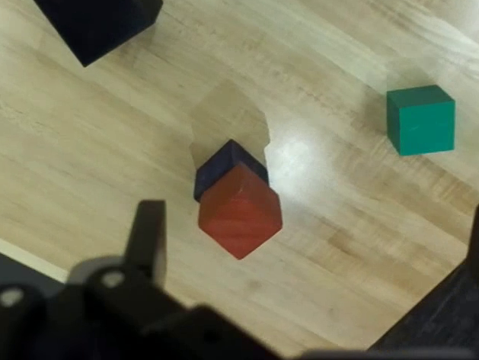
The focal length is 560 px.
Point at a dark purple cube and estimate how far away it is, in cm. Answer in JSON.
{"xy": [215, 174], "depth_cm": 50.2}
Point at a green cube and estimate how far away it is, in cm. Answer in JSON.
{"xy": [427, 126], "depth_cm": 46.2}
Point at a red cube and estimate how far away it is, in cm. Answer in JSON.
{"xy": [239, 212], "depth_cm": 44.4}
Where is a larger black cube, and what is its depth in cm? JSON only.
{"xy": [96, 6], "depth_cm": 40.4}
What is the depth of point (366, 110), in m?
0.505
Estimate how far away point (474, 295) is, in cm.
164.2
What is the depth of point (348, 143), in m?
0.522
